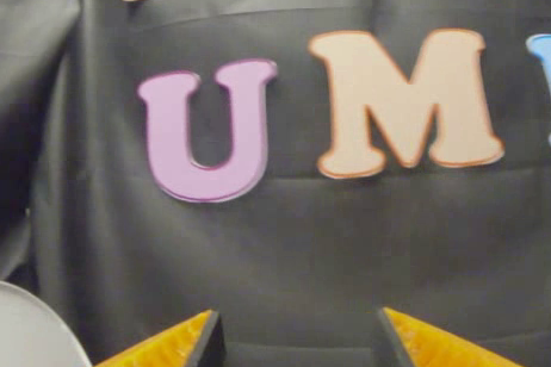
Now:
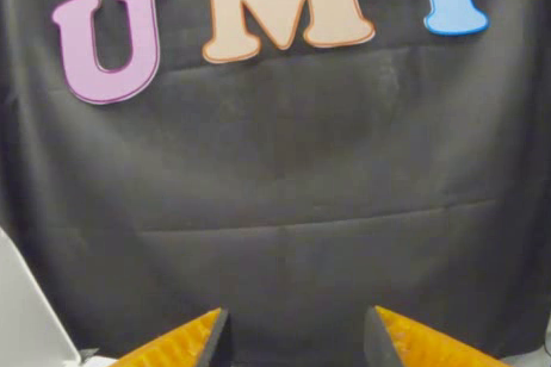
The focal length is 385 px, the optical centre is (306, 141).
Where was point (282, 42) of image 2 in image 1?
[407, 159]
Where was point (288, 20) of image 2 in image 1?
[415, 134]
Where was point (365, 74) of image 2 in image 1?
[487, 196]
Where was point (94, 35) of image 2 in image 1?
[189, 121]
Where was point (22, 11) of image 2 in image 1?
[102, 75]
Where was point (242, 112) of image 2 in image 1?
[360, 232]
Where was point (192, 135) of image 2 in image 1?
[301, 251]
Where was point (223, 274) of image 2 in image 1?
out of view
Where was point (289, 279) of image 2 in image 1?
out of view
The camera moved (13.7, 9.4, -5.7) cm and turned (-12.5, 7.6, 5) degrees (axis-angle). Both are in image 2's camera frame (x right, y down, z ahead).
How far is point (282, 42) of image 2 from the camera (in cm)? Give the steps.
In image 1: (407, 159)
Lens distortion: too large to triangulate
Estimated depth ≈ 73.2 cm
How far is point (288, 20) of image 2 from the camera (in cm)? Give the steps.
In image 1: (415, 134)
Lens distortion: too large to triangulate
Estimated depth ≈ 73.4 cm
